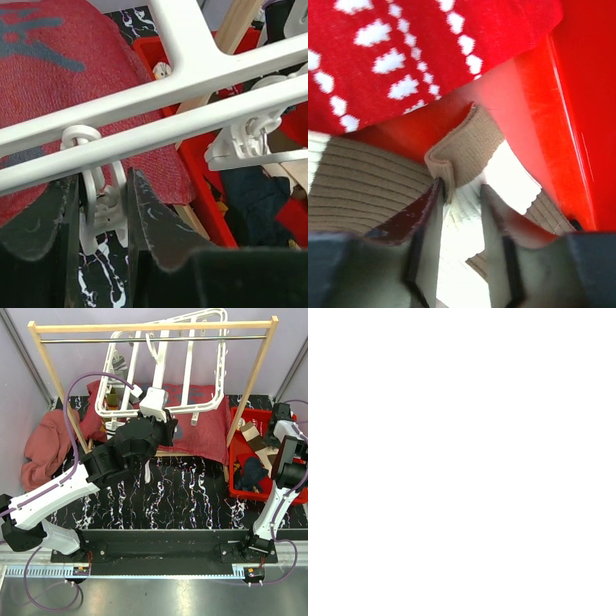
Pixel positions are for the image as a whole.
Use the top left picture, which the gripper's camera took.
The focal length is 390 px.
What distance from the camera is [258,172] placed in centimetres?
64.1

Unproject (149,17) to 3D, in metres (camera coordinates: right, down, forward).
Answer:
(-0.010, -0.296, 0.837)

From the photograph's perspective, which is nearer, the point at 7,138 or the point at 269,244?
the point at 7,138

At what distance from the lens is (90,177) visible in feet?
0.409

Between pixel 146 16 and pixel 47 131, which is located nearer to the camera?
pixel 47 131

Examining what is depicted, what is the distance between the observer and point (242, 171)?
0.636 m

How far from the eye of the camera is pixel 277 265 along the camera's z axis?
3.5cm

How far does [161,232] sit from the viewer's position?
3.39 inches

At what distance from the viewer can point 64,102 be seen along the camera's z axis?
46.9cm

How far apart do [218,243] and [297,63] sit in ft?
0.244

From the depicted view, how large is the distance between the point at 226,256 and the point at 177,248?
0.037 meters

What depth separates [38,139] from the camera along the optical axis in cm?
11.4

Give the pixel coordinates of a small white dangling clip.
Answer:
[104, 203]

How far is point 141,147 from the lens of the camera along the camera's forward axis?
11.2 cm

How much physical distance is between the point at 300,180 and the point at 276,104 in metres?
0.588

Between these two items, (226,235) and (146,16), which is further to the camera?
(146,16)

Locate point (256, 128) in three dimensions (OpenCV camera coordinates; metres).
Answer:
(0.039, -0.010, 0.153)

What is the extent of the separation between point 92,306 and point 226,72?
1.519 feet
